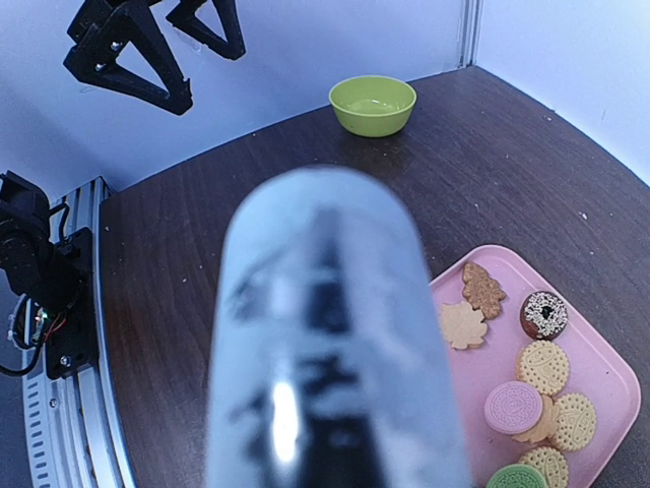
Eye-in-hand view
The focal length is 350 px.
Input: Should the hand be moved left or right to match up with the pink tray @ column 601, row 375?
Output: right
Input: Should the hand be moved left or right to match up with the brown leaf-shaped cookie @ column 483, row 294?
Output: right
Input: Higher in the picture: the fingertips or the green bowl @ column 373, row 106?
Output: the green bowl @ column 373, row 106
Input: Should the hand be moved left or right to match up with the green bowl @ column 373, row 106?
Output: right
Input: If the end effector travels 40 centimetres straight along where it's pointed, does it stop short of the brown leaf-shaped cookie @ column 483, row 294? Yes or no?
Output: no
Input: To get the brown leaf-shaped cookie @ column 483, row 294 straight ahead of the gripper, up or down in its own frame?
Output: down
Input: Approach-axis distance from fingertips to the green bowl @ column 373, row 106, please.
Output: 43.8 centimetres
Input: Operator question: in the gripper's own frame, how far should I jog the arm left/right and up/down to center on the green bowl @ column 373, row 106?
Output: right: 5.8 centimetres; up: 7.7 centimetres
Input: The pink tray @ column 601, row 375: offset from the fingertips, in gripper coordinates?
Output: right: 23.4 centimetres; down: 10.7 centimetres; forward: 9.2 centimetres
